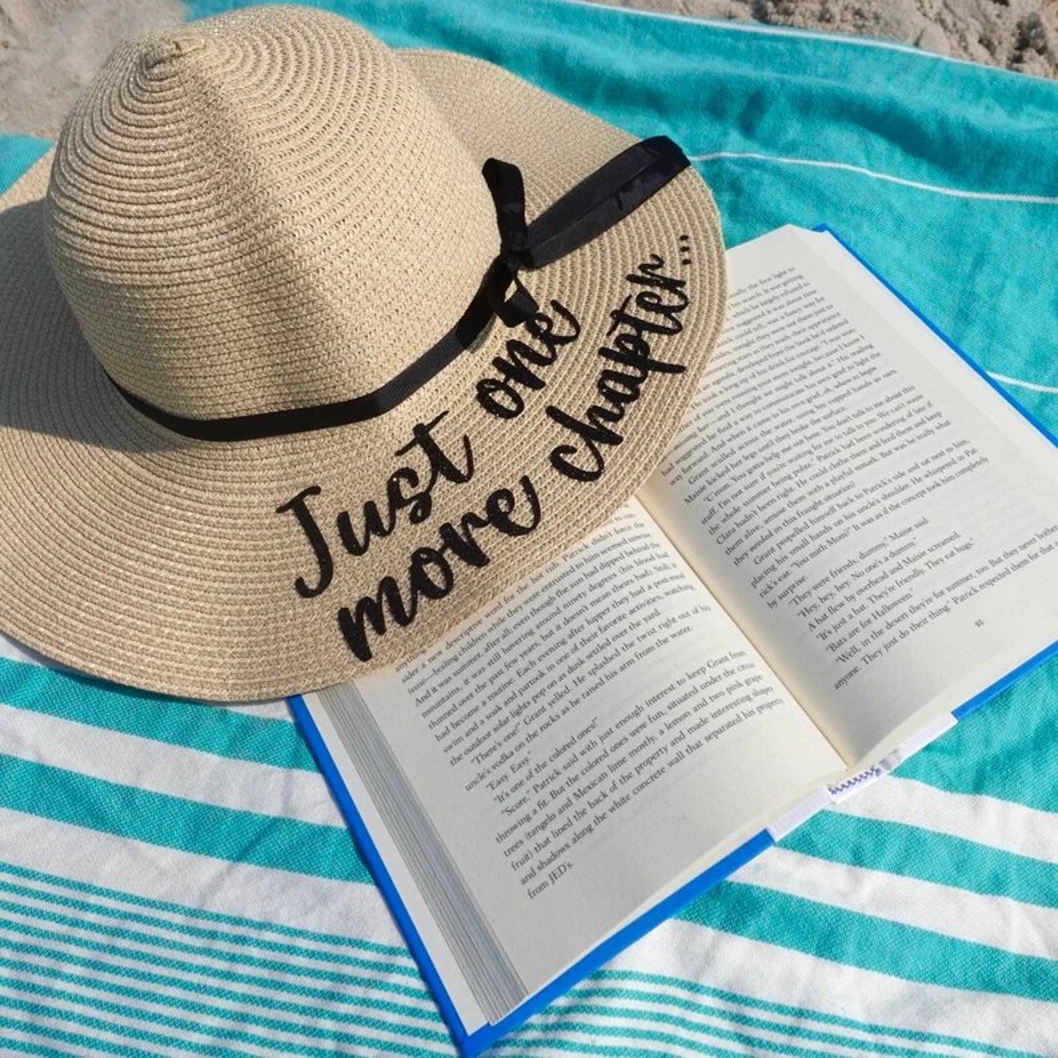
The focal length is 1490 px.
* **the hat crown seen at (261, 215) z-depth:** 0.538 m
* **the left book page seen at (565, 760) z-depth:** 0.559 m
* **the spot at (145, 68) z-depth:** 0.552 m
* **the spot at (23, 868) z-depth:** 0.588 m
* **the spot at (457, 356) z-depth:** 0.612 m
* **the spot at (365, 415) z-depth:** 0.594 m
